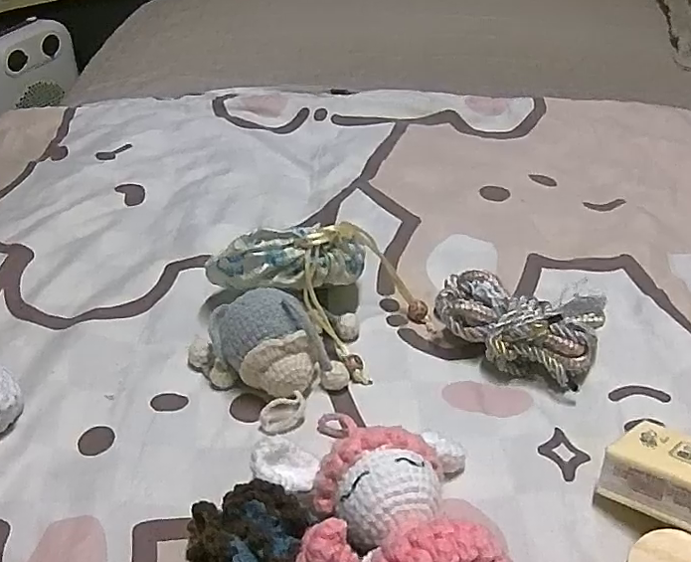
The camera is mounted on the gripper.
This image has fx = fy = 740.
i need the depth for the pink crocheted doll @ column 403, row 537 ~25.4 cm.
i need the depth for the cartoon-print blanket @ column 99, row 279 ~47.7 cm.
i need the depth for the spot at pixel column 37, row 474 ~34.2 cm.
